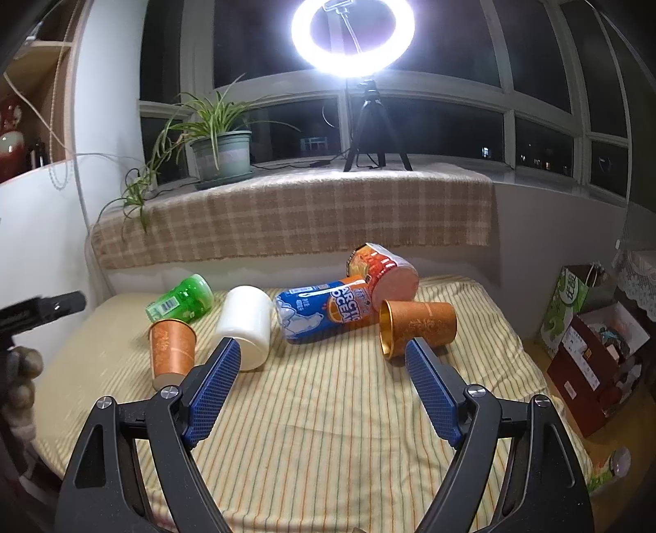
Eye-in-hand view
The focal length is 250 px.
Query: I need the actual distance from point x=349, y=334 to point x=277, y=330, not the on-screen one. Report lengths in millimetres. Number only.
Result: 103
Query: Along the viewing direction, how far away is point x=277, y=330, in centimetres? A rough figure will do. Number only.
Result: 35
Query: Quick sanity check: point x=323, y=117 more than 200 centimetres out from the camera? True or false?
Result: False
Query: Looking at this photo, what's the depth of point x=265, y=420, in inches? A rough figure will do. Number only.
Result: 9
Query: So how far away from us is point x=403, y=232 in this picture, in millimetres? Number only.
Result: 420
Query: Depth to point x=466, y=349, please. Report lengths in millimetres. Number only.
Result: 273
